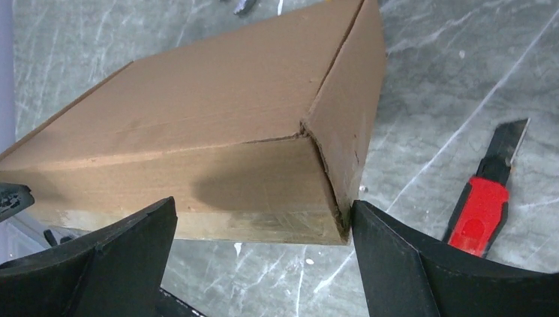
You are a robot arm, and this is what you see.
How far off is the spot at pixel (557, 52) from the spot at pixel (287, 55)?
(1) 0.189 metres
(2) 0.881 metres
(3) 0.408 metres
(1)
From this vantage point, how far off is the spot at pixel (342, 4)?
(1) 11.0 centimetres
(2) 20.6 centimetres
(2)
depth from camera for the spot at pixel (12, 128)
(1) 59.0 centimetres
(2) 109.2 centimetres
(1)
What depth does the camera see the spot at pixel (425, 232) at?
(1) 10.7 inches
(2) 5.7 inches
(1)
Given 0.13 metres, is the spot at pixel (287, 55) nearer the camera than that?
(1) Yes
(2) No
(2)
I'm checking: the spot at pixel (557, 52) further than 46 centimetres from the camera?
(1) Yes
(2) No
(2)
